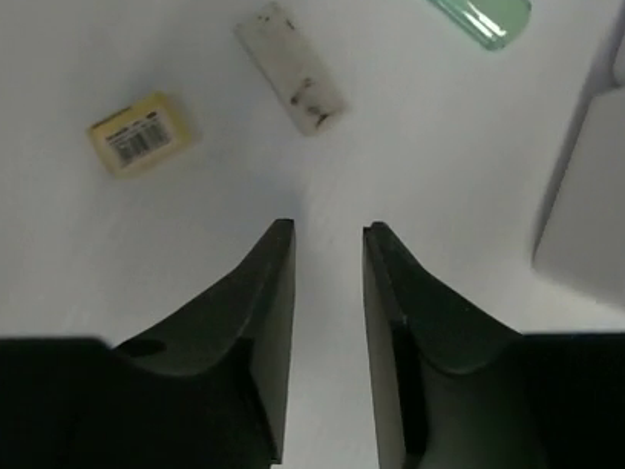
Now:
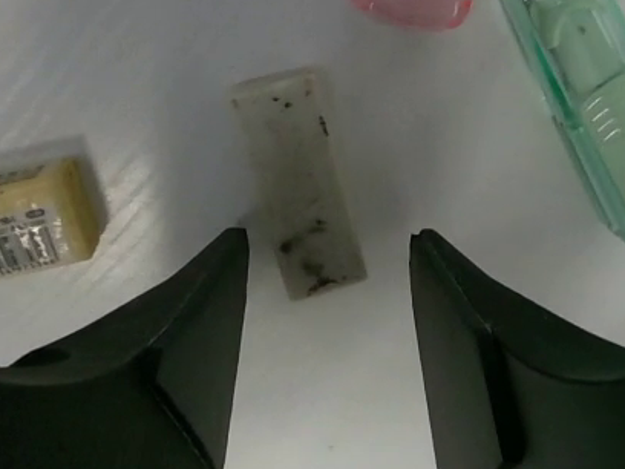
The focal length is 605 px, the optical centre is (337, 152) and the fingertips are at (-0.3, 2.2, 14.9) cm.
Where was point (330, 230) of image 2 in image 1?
[316, 83]
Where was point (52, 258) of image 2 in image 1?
[167, 140]
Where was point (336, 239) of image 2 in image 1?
[322, 88]
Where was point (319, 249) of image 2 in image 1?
[314, 96]
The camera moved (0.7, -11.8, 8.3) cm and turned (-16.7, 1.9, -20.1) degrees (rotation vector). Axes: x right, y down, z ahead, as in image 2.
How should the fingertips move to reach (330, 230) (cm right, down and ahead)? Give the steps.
Same point in image 1: (316, 83)
Lens distortion: small
With the camera's turn undone = (316, 83) rotated by (16.7, -1.9, 20.1) degrees = (353, -111)
Disparity in y = -111 - 230 = -341 px
Pixels from centre = -111 - 152 = -263 px
Depth = (focal length · move down - pixels from centre · move ahead) / disparity = (605 · (-11.8) - (-263) · 8.3) / (-341) = (-7139 - (-2182.9)) / (-341) = -4956.1 / (-341) = 14.5 cm
Right of the camera = (x - centre x) · depth / focal length = (330 - 337) · 14.5 / 605 = -0.2 cm
Down from the camera = (y - centre y) · depth / focal length = (230 - 152) · 14.5 / 605 = 1.9 cm
From the fingertips = (right, down, depth) - fingertips = (-0.2, 1.9, 14.5) - (-0.3, 2.2, 14.9) = (0.1, -0.3, -0.4) cm
Between the fingers? yes
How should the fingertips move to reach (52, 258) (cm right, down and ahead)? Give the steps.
Same point in image 1: (167, 140)
Lens distortion: small
With the camera's turn undone = (167, 140) rotated by (16.7, -1.9, 20.1) degrees = (181, -108)
Disparity in y = -108 - 258 = -366 px
Pixels from centre = -108 - 152 = -260 px
Depth = (focal length · move down - pixels from centre · move ahead) / disparity = (605 · (-11.8) - (-260) · 8.3) / (-366) = (-7139 - (-2158)) / (-366) = -4981 / (-366) = 13.6 cm
Right of the camera = (x - centre x) · depth / focal length = (52 - 337) · 13.6 / 605 = -6.4 cm
Down from the camera = (y - centre y) · depth / focal length = (258 - 152) · 13.6 / 605 = 2.4 cm
From the fingertips = (right, down, depth) - fingertips = (-6.4, 2.4, 13.6) - (-0.3, 2.2, 14.9) = (-6.1, 0.2, -1.3) cm
Between the fingers? no
